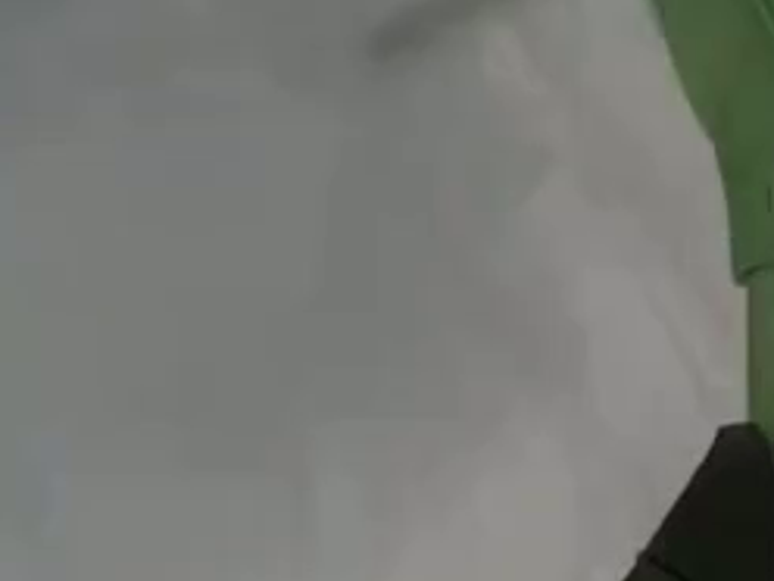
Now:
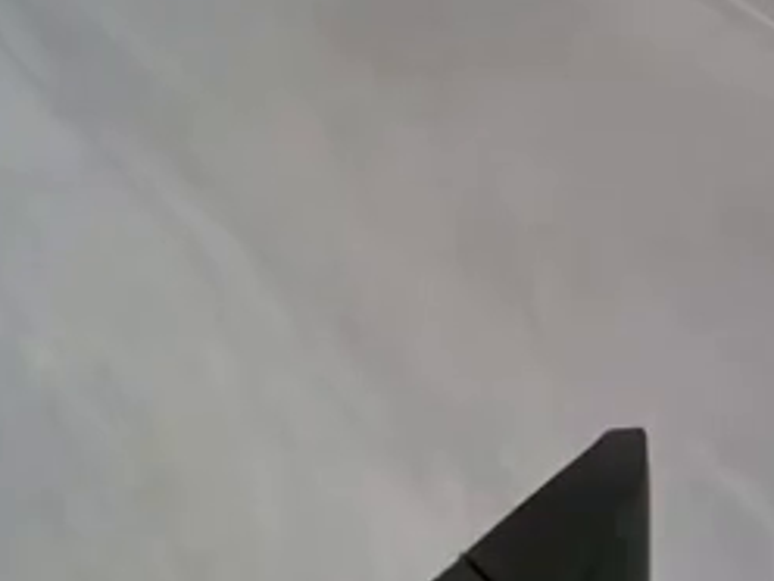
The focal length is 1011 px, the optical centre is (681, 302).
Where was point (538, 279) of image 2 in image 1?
out of view
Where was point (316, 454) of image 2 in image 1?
out of view
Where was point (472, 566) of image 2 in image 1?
on the gripper
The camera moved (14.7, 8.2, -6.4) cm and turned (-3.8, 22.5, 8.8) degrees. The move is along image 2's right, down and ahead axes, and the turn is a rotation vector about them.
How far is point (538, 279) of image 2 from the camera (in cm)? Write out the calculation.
In image 1: out of view, so can't triangulate
Estimated depth ≈ 27.3 cm
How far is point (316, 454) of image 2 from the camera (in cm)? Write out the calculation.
In image 1: out of view, so can't triangulate
Estimated depth ≈ 23.1 cm
